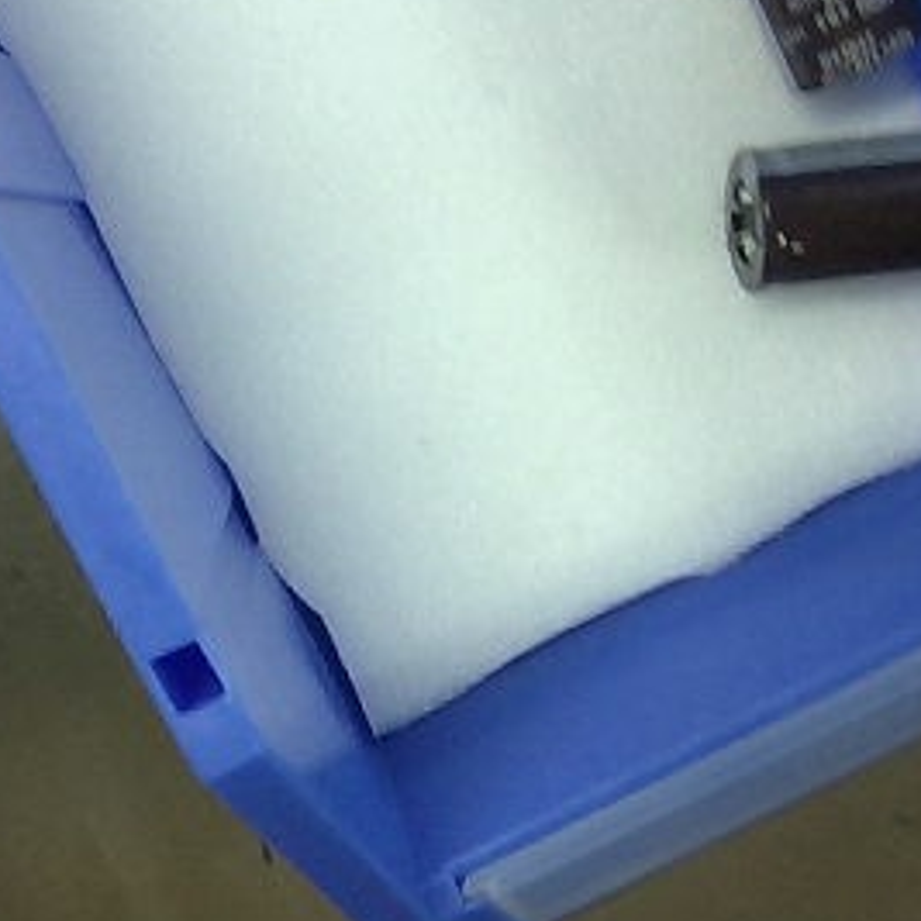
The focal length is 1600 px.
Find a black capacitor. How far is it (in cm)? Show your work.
Location: (898, 201)
Endpoints: (863, 138), (877, 272)
Size in pixels = √((877 − 863)² + (272 − 138)²) = 135 px
Physical size ≈ 2.7 cm
Depth = focal length × physical size ÷ size in pixels = 1600 × 2.7 ÷ 135 = 32.0 cm
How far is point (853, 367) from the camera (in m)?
0.338
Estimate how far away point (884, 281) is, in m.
0.335
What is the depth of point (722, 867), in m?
0.387
